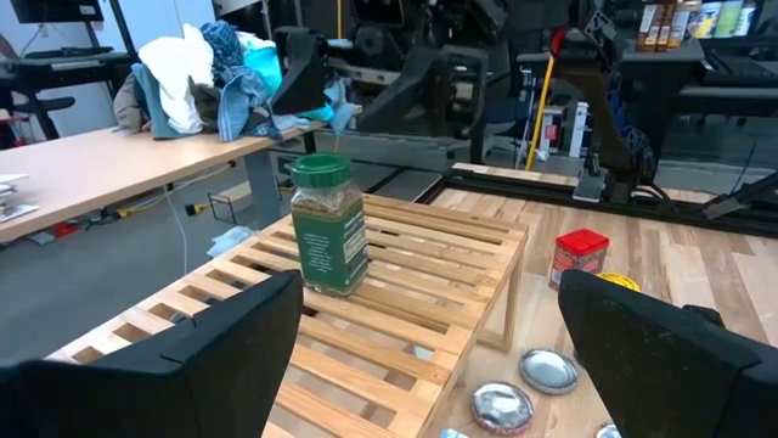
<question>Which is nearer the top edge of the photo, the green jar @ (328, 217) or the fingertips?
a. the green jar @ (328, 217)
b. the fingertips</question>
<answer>a.</answer>
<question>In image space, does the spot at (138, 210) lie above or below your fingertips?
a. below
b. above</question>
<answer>b.</answer>
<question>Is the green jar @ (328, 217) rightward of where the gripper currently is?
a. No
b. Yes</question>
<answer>a.</answer>
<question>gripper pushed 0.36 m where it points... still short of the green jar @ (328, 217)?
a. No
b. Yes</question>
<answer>a.</answer>
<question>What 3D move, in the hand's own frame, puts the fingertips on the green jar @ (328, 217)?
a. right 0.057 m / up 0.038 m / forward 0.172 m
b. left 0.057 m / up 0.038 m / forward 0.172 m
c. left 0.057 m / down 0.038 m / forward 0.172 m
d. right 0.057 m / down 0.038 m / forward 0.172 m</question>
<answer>c.</answer>
